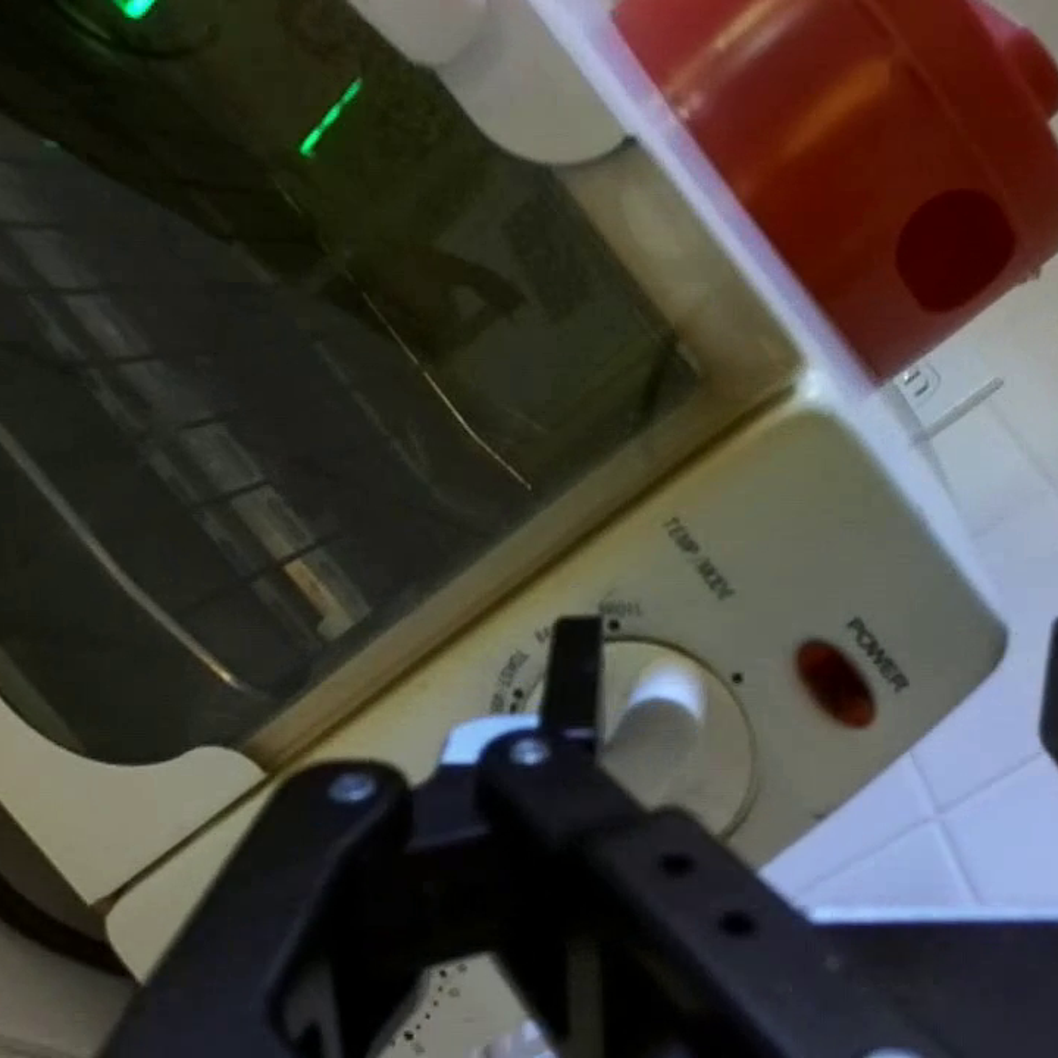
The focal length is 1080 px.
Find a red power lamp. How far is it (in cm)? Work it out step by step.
Location: (836, 684)
Edge pixels: (804, 642), (867, 727)
Span in pixels = √((867 − 804)² + (727 − 642)²) = 106 px
Physical span ≈ 1.7 cm
Depth = focal length × physical span / span in pixels = 1080 × 1.7 / 106 = 17.3 cm
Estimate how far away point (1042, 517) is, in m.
0.474
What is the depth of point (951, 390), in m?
0.561
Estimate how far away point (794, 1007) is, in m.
0.075
